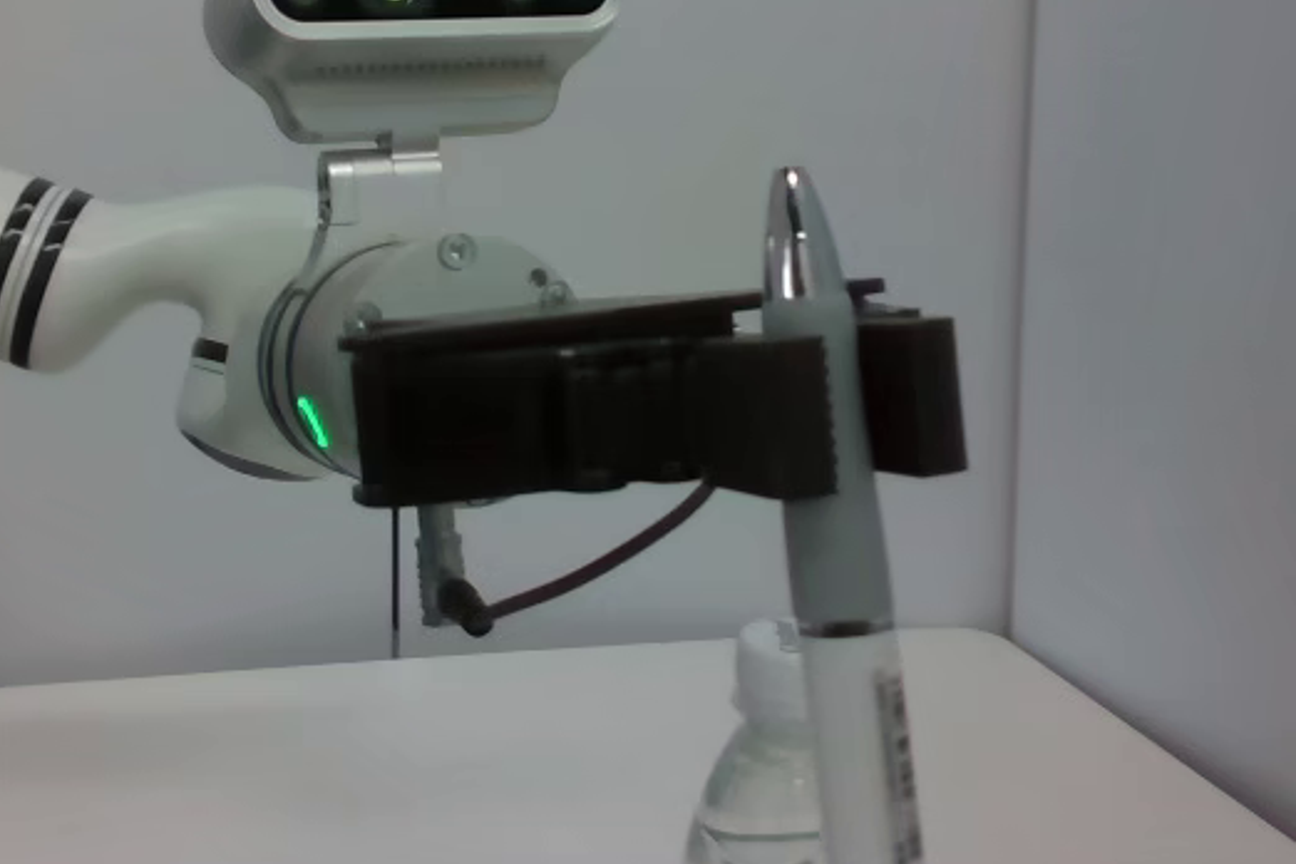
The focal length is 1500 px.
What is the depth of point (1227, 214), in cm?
71.4
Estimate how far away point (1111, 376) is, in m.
0.805
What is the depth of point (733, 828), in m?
0.394
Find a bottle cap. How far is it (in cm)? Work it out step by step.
Location: (768, 688)
Edge pixels: (770, 621), (770, 718)
Span in the image = 718 - 621 = 97 px
Actual span ≈ 2.4 cm
Depth = focal length × actual span / span in the image = 1500 × 2.4 / 97 = 37.1 cm
